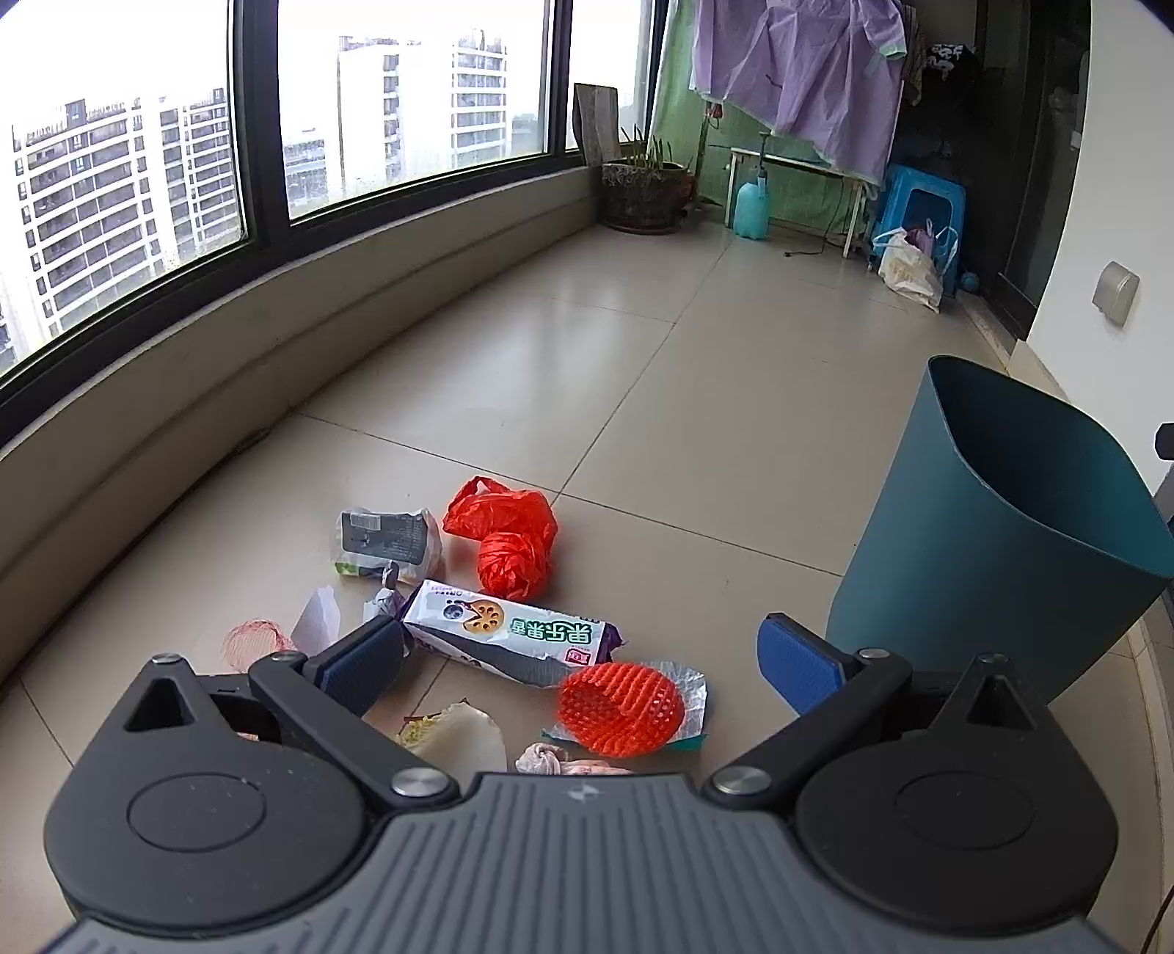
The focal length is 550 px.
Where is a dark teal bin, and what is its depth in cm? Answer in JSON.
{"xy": [1017, 534], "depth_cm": 21.8}
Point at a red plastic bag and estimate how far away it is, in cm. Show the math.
Location: (515, 525)
Edge pixels: (443, 523), (550, 552)
Apparent size = sqrt((550 - 443)^2 + (552 - 523)^2) = 111 px
Physical size: about 11.4 cm
Depth = focal length * physical size / apparent size = 550 * 11.4 / 111 = 56.5 cm
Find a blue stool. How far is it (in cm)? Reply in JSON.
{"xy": [915, 197], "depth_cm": 142.2}
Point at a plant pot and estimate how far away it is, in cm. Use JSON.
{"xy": [642, 200], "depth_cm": 157.6}
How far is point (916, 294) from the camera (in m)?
1.40
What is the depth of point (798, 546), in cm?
59.8
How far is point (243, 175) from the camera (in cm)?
60.6
